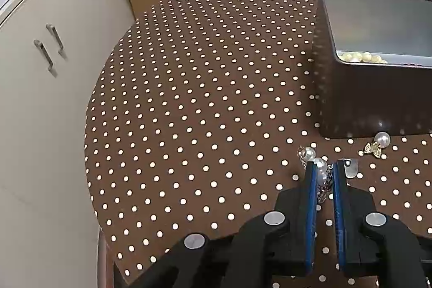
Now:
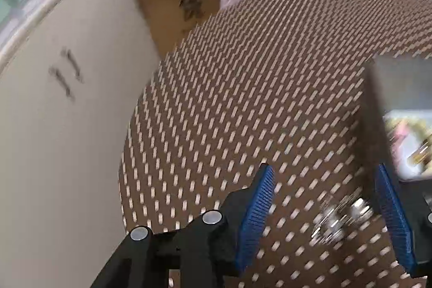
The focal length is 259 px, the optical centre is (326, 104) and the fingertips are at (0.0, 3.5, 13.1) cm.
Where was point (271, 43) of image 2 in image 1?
[242, 2]
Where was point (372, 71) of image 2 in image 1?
out of view
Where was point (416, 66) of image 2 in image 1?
out of view
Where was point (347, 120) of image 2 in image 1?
[308, 66]
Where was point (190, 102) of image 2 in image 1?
[161, 53]
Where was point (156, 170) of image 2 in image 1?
[123, 112]
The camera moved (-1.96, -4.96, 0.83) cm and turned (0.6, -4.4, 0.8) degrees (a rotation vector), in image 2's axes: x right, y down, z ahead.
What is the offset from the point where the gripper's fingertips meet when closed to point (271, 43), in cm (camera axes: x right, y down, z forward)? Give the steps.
Same point in image 1: (242, 2)
Lens distortion: too large to triangulate
Estimated depth ≈ 29.2 cm
Right of the camera ≈ -6.4 cm
Down from the camera ≈ -7.1 cm
Offset = (right, down, depth) - fingertips = (-6.4, -7.1, 29.2) - (0.0, 3.5, 13.1) = (-6.4, -10.6, 16.1) cm
If I closed now, would that point be between the fingertips? no
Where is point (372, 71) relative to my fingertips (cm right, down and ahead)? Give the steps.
Same point in image 1: out of view, so can't triangulate
Estimated depth ≈ 16.9 cm
Right of the camera = (x - centre x) * depth / focal length = (372 - 326) * 16.9 / 259 = 3.0 cm
Down from the camera = (y - centre y) * depth / focal length = (71 - 104) * 16.9 / 259 = -2.2 cm
Offset = (right, down, depth) - fingertips = (3.0, -2.2, 16.9) - (0.0, 3.5, 13.1) = (3.0, -5.7, 3.8) cm
If I closed now, would that point be between the fingertips? no
